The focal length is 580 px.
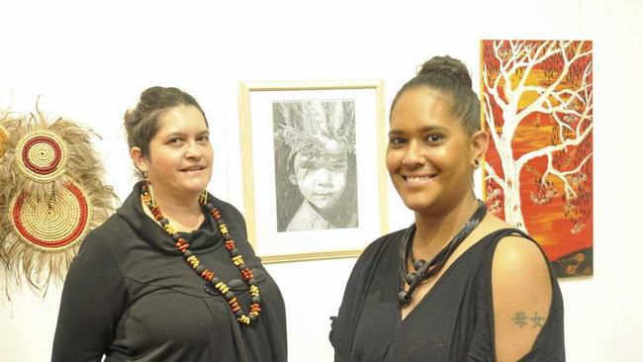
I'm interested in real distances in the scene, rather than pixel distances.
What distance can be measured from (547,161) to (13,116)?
195 cm

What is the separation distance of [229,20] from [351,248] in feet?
3.06

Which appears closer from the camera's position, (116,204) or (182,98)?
(182,98)

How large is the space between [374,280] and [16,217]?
1311 mm

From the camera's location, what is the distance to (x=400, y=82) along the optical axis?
2.17 m

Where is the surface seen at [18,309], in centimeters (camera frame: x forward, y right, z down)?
(194, -102, 43)

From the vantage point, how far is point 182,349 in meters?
1.46

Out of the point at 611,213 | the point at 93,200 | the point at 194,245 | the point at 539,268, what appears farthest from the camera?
the point at 611,213

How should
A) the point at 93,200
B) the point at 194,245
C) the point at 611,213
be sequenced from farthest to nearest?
the point at 611,213, the point at 93,200, the point at 194,245

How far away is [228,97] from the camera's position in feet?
6.70

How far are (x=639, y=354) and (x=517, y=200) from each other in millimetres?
903

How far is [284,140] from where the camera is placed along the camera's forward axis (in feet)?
6.82

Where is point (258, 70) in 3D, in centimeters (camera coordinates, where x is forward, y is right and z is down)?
(205, -22, -39)

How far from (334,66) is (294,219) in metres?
0.58

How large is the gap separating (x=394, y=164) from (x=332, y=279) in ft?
3.83

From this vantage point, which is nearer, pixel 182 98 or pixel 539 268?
pixel 539 268

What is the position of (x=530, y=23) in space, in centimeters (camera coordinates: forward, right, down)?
(227, 82, -62)

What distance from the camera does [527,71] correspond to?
7.39ft

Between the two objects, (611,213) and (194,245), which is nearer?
(194,245)

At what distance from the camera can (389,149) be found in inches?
43.8

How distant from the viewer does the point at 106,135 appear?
1.98 meters

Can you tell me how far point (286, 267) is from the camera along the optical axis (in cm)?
212

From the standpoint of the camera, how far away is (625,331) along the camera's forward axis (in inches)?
96.3
